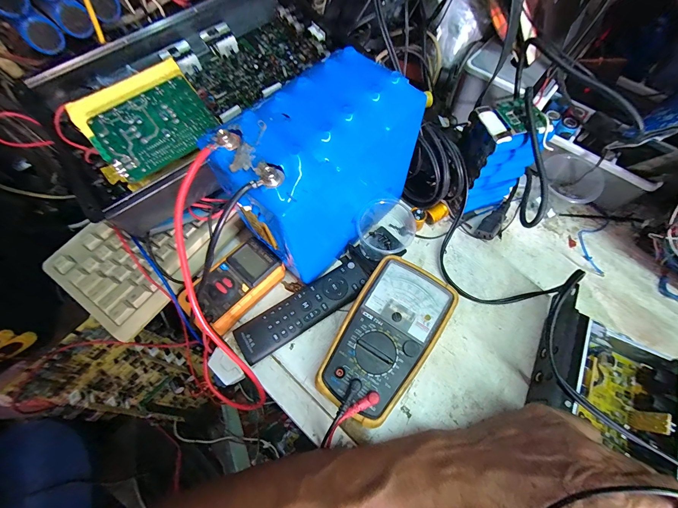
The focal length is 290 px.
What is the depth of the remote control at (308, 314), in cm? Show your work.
Opposite edges: (239, 351), (364, 268)
True span across the line of sight: about 17.3 cm
Span in pixels = sqrt((364 - 239)^2 + (351 - 268)^2) = 150 px
Distance from the camera = focal length * true span / span in pixels = 290 * 17.3 / 150 = 33.4 cm
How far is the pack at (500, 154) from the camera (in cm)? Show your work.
Opposite edges: (543, 113), (464, 213)
True span across the line of sight: about 15.3 cm
Span in pixels = sqrt((543 - 464)^2 + (213 - 113)^2) = 127 px
Distance from the camera = focal length * true span / span in pixels = 290 * 15.3 / 127 = 34.9 cm
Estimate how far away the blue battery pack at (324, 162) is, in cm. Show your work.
Opposite edges: (247, 228), (403, 75)
True span across the line of sight: about 22.9 cm
Span in pixels = sqrt((403 - 247)^2 + (228 - 75)^2) = 219 px
Distance from the camera = focal length * true span / span in pixels = 290 * 22.9 / 219 = 30.3 cm
